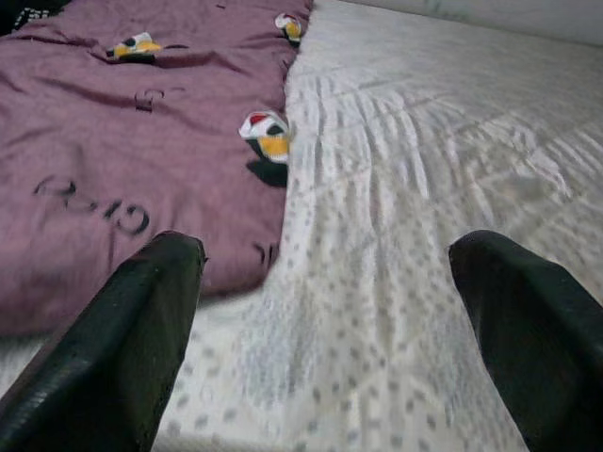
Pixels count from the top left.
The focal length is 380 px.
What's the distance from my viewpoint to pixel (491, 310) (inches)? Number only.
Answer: 3.3
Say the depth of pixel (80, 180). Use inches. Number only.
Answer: 11.8
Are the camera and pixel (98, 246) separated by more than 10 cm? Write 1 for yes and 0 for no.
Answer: 1
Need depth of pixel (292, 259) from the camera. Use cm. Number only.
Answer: 34.8
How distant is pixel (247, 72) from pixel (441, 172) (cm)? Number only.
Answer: 31.8
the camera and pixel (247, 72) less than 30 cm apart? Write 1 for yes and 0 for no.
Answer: 0
